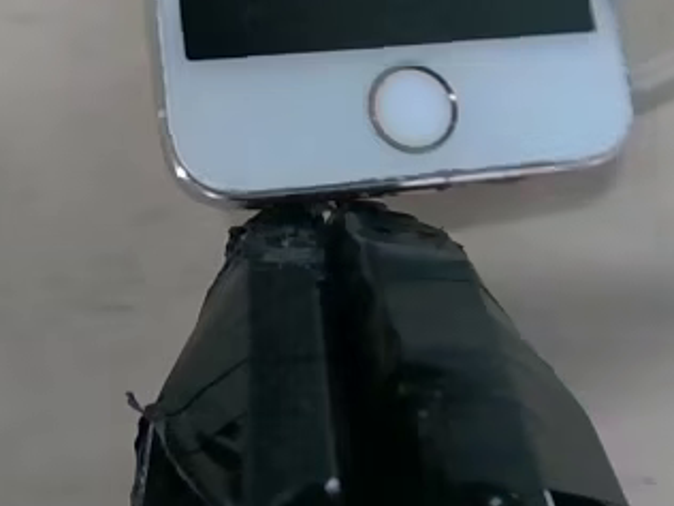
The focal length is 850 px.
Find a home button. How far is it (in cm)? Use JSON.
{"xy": [410, 103], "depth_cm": 10.1}
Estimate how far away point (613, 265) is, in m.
0.108
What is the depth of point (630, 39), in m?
0.111
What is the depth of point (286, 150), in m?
0.099
